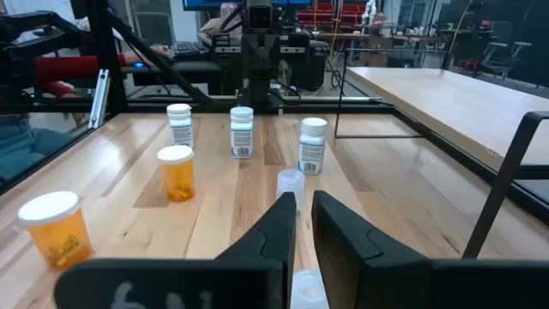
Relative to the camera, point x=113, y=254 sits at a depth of 296 millimeters.
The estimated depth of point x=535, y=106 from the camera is 305 millimeters.
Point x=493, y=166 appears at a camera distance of 197 millimeters.
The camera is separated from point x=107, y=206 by 370 millimeters.
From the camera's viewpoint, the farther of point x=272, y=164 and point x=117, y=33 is point x=117, y=33.
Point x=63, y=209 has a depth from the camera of 255 millimeters.
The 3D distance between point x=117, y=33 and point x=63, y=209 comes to 681 millimeters.
